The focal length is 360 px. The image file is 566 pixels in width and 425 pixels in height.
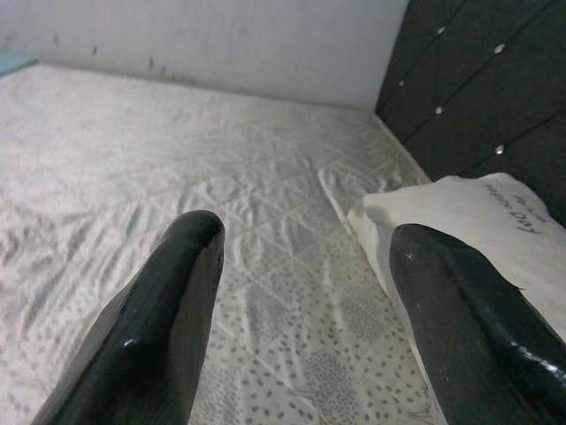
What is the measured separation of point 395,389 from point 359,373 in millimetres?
50

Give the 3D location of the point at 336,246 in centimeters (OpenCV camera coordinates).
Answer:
(9.5, 6.6, 69.6)

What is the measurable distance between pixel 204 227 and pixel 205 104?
3.822 ft

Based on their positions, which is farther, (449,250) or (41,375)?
(41,375)

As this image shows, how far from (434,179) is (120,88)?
1013mm

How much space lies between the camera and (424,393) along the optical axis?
0.478m

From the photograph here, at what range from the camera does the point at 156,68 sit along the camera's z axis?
127.6cm

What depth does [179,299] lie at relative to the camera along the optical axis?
66 mm

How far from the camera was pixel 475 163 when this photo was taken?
0.835m

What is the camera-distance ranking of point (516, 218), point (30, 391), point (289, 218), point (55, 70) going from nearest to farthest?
point (30, 391) < point (516, 218) < point (289, 218) < point (55, 70)

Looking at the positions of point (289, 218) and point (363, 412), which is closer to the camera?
point (363, 412)

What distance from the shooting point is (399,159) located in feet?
3.520

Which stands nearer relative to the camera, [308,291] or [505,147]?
[308,291]

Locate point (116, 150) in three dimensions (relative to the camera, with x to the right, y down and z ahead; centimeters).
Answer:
(-39.8, -14.3, 83.3)

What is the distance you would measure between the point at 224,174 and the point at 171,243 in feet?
2.515

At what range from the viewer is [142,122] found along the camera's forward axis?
97.7 centimetres

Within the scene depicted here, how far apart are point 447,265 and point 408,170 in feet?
3.293

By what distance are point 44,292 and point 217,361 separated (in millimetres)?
260

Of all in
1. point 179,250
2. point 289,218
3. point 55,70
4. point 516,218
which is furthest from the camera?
point 55,70

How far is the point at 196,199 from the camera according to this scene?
2.401 ft

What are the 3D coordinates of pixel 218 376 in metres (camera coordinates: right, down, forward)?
(-0.084, 0.202, 0.439)

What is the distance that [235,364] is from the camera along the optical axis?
456 mm

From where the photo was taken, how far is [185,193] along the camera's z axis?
0.742m
